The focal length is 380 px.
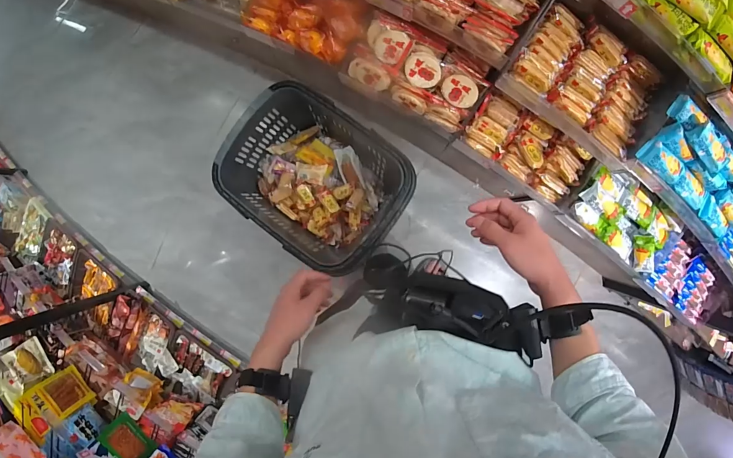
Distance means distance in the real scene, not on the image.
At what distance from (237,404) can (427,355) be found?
244 millimetres

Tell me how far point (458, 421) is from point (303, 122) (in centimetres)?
114.2

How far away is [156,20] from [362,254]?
1.47m

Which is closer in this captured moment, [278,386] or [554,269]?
[554,269]

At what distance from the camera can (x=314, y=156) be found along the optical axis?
1210 mm

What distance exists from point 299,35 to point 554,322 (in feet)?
2.48

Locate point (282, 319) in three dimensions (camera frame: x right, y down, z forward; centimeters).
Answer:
(-11.8, 12.5, 51.7)

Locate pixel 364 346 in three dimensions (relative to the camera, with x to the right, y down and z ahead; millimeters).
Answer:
(-3, 138, 438)

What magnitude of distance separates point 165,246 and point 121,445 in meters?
0.88

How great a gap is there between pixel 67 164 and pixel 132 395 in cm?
127.9

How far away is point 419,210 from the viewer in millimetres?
1440

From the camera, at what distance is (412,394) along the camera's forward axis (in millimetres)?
320

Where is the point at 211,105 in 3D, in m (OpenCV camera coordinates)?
(-0.644, -0.521, 1.436)

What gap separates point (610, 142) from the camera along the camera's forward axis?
607mm

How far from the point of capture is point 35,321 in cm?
93.4

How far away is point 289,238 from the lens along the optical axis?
105.1 cm

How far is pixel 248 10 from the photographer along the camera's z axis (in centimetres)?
79.1

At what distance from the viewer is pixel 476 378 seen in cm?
37.0

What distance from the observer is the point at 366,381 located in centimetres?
37.9
